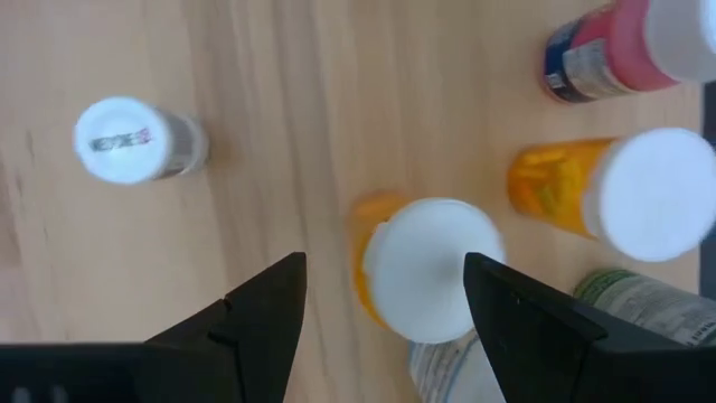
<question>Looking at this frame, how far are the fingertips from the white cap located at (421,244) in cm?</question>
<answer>That's about 1.1 centimeters.</answer>
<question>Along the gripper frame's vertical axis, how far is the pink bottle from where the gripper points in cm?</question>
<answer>Go 6.2 centimeters up.</answer>
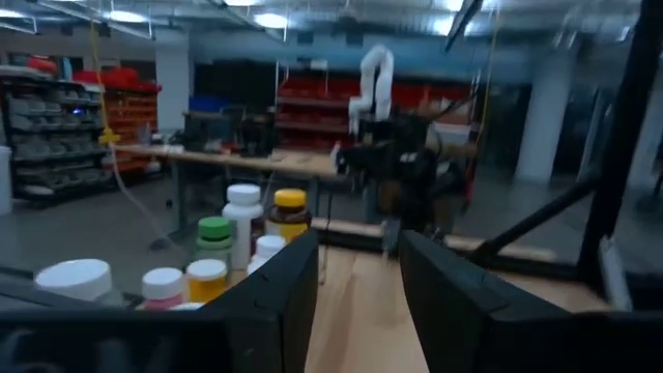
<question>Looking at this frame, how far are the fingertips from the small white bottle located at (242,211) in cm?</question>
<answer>That's about 44.4 centimeters.</answer>
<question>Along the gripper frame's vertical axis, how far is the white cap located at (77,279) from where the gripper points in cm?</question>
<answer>Go 10.4 centimeters down.</answer>
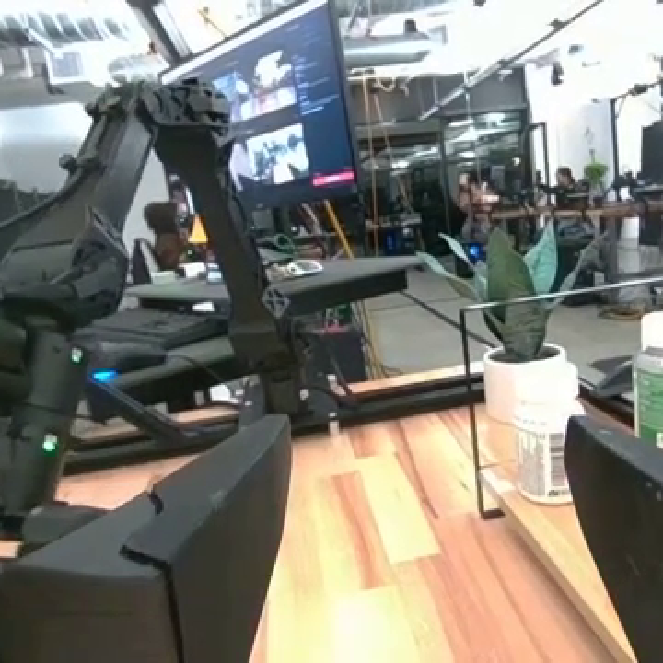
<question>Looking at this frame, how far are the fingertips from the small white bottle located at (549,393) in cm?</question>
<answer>That's about 31.5 centimeters.</answer>
